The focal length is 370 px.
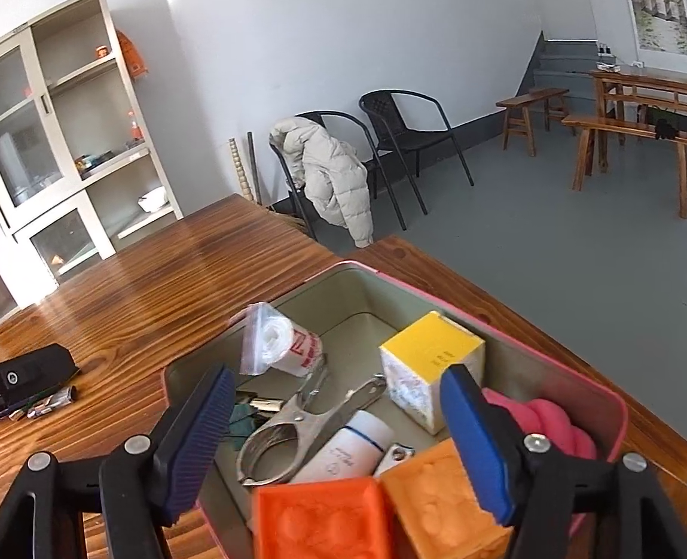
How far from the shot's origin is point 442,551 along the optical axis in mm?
108

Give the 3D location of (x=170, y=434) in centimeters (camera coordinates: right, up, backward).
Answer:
(-4.1, -3.7, -7.5)

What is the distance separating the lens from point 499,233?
189.1 centimetres

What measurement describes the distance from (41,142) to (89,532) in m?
1.737

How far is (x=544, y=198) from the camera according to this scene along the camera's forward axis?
209.8 centimetres

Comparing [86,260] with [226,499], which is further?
[86,260]

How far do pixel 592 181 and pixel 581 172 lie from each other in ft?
0.591

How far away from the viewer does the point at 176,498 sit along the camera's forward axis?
62 mm

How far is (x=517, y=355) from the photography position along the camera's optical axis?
0.612ft

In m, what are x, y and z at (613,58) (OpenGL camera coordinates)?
(3.171, 2.547, -2.843)

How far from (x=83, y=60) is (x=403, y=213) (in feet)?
7.061

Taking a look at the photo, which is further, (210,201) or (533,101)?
(533,101)

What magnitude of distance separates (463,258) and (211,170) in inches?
59.19

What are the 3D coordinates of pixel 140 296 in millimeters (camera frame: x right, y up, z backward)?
(-310, -27, -505)

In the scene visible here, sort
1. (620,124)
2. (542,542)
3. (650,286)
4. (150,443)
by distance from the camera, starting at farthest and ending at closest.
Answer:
(620,124), (650,286), (150,443), (542,542)

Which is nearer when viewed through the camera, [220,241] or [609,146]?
[220,241]

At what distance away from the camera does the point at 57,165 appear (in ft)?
4.104

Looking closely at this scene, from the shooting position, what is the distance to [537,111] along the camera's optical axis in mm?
3322

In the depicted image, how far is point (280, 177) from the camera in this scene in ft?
7.483

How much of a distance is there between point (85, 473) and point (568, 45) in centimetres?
512.6

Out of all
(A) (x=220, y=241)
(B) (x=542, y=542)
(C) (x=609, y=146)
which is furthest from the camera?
(C) (x=609, y=146)

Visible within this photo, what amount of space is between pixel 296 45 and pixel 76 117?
1420mm

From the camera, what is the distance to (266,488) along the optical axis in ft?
0.457
